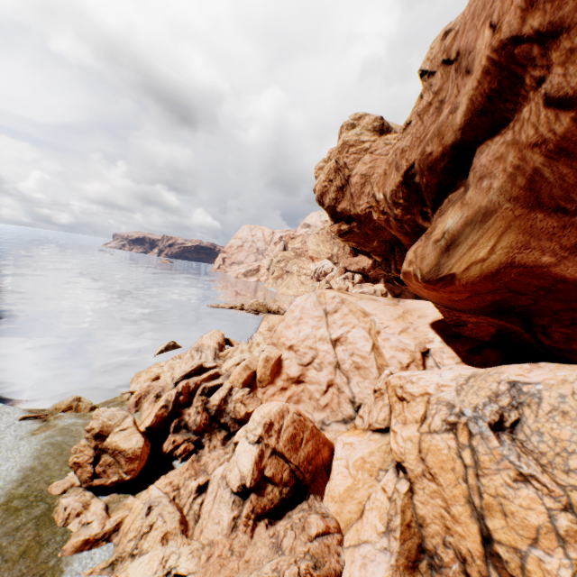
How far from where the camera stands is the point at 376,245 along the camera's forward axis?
48.4 meters

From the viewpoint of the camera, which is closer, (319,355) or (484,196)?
(484,196)

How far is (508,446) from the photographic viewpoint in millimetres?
7605

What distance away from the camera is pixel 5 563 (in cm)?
971

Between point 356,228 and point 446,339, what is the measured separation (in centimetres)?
3491

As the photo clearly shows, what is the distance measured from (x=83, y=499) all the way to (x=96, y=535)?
184 cm

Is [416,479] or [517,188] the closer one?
[517,188]

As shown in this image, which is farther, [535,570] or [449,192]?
[449,192]

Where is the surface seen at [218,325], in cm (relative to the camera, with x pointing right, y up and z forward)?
(-1136, -608, 4691)

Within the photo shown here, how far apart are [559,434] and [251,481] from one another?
9.28 m

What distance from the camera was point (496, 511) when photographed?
24.3ft

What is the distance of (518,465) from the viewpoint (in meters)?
7.27

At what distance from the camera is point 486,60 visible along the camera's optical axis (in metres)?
7.14

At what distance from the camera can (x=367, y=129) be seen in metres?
52.8

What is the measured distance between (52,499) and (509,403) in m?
17.6

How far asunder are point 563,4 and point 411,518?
13.6 m

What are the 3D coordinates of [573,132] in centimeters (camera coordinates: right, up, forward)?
(605, 330, 612)

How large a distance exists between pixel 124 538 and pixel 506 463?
43.1 feet

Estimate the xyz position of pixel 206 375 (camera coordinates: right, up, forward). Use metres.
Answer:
(-4.99, -5.32, 17.66)

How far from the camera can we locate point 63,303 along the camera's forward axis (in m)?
46.2

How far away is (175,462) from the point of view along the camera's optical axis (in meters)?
15.2

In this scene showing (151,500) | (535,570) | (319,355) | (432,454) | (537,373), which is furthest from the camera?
(319,355)

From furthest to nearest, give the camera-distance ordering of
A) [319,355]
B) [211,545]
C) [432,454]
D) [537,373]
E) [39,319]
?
1. [39,319]
2. [319,355]
3. [211,545]
4. [432,454]
5. [537,373]
